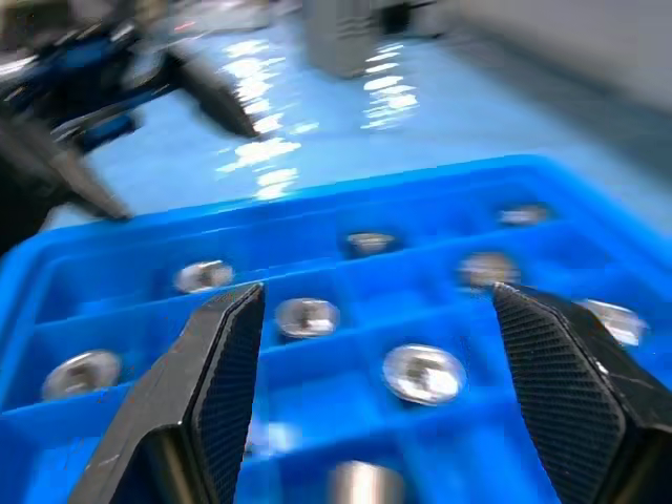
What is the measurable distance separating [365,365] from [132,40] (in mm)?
188

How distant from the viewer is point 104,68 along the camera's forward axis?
0.189 meters

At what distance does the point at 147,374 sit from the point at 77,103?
180 mm

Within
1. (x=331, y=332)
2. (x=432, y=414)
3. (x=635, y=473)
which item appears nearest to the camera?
(x=635, y=473)

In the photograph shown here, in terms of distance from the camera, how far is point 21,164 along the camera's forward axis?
15.6 centimetres

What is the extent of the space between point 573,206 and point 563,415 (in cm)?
22.5

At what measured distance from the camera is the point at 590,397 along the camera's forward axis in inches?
2.57

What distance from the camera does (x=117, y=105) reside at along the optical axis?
20.5 centimetres

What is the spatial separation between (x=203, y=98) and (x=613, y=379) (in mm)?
197

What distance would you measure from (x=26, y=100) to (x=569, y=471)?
223 mm

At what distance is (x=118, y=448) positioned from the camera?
5.7 cm

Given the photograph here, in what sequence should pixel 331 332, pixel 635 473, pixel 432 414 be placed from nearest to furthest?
pixel 635 473 < pixel 432 414 < pixel 331 332

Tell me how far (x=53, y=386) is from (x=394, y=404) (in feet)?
0.508

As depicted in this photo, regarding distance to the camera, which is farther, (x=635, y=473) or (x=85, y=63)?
(x=85, y=63)

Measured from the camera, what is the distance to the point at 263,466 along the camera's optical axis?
15.9 cm

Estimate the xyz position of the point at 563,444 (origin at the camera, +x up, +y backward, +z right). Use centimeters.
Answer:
(-3.4, -7.2, 4.2)

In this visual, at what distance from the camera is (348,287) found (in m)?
0.236

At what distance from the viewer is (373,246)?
0.261m

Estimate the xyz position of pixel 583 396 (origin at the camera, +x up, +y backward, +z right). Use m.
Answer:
(-0.024, -0.067, 0.042)

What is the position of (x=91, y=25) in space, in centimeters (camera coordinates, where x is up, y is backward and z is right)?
(9.5, -17.2, -9.9)

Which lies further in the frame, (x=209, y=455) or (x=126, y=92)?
(x=126, y=92)

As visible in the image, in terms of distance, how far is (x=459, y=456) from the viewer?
6.94 inches

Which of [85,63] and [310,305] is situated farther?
[310,305]
